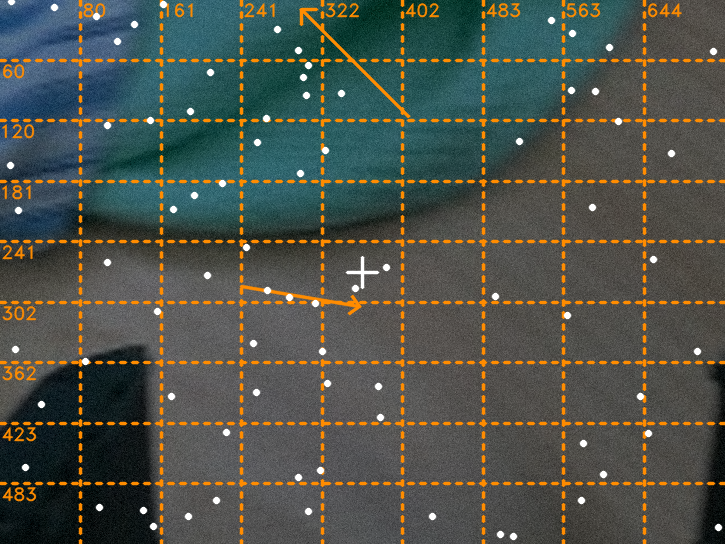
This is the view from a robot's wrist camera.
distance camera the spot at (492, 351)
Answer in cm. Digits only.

13.3

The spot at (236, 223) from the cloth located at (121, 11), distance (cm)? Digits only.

3.3

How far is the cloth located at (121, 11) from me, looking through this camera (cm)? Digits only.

13.3

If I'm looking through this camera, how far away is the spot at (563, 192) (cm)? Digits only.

14.7

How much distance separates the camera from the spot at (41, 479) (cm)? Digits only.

7.0

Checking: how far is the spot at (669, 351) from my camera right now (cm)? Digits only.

13.7

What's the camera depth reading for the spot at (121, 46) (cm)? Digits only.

13.2

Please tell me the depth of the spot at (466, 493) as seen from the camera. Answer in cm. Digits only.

12.4

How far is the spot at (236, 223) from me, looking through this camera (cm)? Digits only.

13.4

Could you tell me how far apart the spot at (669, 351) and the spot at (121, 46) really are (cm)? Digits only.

8.7

